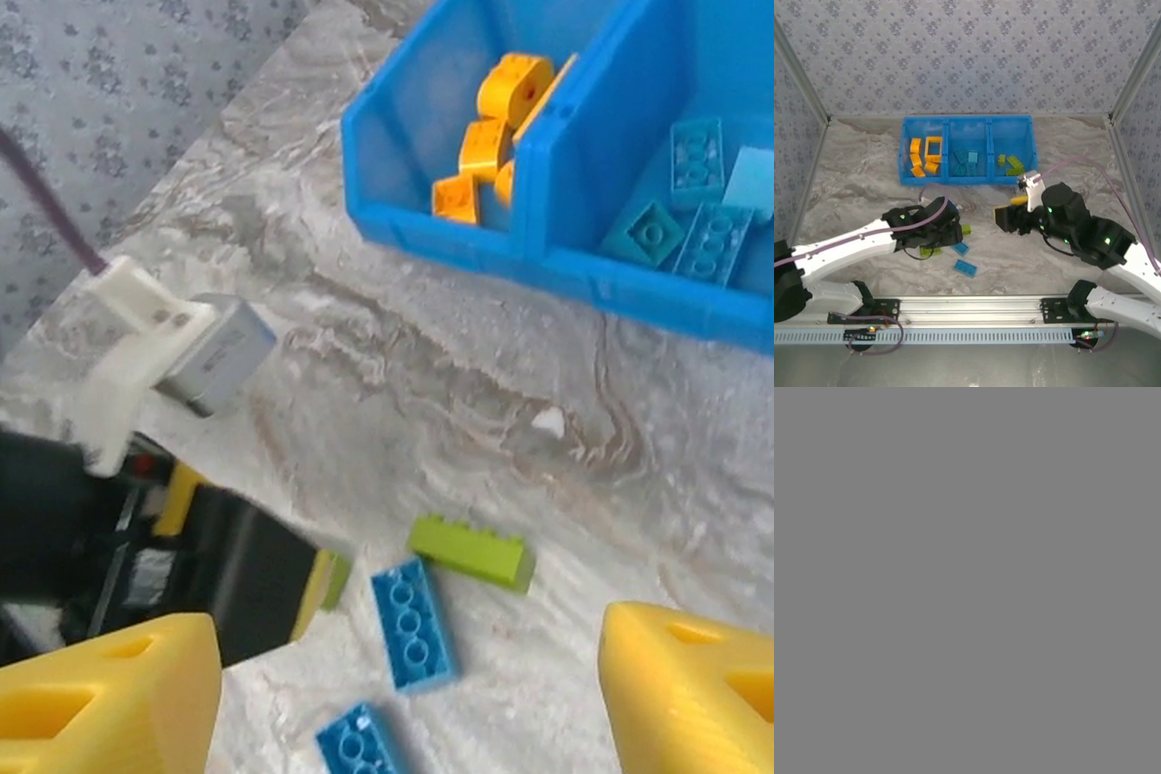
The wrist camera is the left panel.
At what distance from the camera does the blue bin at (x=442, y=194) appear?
51.6 cm
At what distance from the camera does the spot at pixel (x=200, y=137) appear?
74.6 cm
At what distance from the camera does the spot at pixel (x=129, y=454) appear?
23.5 cm
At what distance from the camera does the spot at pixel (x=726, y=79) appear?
47.7 cm
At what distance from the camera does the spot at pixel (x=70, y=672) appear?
7.3 cm
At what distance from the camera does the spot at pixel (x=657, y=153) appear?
47.9 cm
